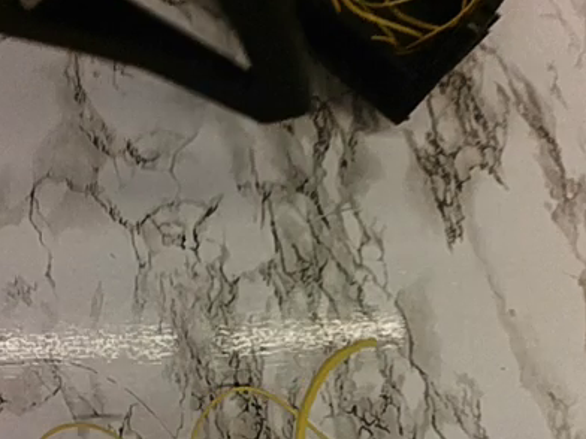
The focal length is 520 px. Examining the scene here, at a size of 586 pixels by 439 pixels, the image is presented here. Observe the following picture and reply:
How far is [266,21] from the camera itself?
9.2 cm

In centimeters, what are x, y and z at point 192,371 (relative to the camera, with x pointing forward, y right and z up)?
(24.6, -5.0, -7.5)

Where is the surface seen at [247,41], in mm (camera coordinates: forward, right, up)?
(97, -9, 35)

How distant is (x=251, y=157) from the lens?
27.5 centimetres

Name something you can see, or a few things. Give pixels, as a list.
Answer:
- yellow cable (302, 430)

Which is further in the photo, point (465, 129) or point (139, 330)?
point (465, 129)

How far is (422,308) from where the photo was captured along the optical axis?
0.275 m

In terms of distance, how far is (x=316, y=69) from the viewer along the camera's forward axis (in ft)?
0.961

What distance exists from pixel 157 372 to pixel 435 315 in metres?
0.152

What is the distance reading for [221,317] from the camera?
25.4 cm

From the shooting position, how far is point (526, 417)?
0.897 feet

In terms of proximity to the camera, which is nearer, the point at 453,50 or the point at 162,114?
the point at 453,50

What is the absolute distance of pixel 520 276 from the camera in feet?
0.955

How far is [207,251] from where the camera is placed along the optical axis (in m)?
0.260

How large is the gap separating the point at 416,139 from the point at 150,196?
0.507 feet

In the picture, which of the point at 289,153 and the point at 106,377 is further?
the point at 289,153

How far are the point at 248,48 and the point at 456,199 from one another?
0.221 m

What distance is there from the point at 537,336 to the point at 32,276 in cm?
29.0
